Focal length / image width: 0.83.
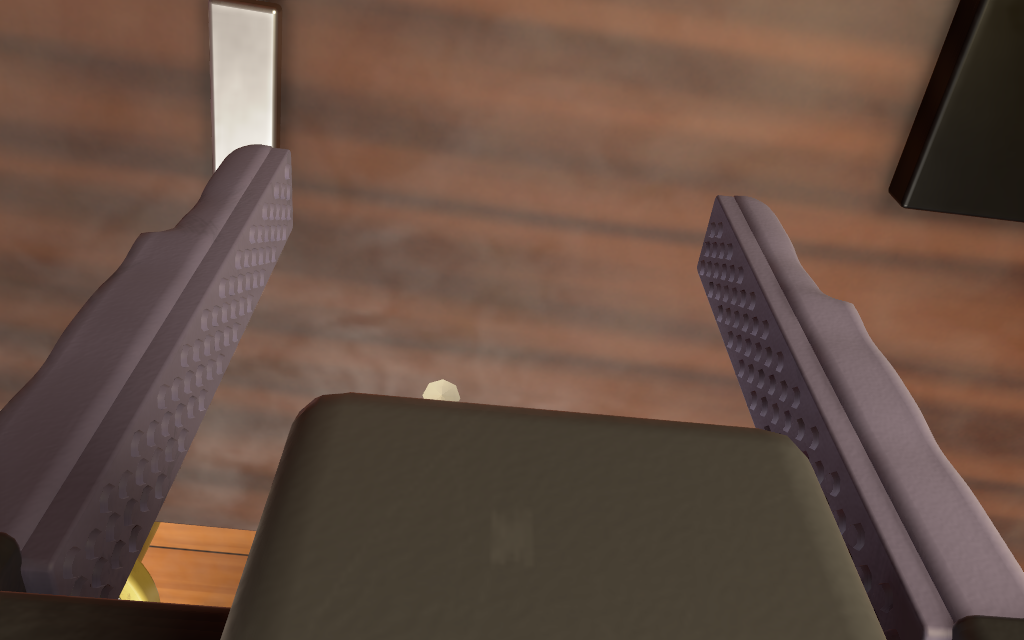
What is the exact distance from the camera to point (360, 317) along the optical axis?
0.33m

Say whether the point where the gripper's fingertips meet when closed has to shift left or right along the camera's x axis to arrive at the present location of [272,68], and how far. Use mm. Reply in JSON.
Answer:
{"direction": "left", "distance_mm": 75}

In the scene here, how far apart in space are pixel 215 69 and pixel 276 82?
0.064 ft

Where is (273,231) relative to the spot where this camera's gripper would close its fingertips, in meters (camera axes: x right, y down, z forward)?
(-0.040, 0.006, -0.018)

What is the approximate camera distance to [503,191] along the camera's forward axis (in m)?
0.30

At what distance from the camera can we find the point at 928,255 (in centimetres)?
31.7

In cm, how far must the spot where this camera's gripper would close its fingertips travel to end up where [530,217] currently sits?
14.4

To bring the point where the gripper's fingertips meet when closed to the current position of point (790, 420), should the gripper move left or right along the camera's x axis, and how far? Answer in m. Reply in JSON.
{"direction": "right", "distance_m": 0.041}

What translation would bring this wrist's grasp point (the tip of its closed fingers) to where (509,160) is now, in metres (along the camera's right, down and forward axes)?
(0.001, -0.034, 0.132)

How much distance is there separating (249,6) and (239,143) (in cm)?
4.5

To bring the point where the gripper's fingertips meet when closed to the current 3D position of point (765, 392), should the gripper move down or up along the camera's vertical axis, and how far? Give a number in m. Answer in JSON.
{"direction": "down", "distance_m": 0.032}

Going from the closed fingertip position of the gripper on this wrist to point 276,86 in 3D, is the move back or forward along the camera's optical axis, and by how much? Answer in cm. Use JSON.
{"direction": "forward", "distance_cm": 11.2}

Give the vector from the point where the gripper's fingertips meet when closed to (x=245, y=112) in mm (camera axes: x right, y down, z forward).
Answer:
(-86, -47, 115)

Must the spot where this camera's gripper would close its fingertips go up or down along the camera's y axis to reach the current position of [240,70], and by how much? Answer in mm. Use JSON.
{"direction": "up", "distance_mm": 59}

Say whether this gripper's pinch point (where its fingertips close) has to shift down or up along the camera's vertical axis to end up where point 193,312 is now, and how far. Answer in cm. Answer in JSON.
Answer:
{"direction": "down", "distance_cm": 2.0}

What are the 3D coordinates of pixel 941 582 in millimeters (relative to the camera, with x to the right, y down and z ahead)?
(43, 26, 86)

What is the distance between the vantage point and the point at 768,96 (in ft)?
0.94

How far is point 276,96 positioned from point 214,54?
0.88 inches

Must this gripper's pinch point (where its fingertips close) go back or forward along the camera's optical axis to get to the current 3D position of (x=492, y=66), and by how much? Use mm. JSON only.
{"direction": "forward", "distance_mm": 115}

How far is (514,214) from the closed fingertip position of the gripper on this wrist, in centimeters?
14.4
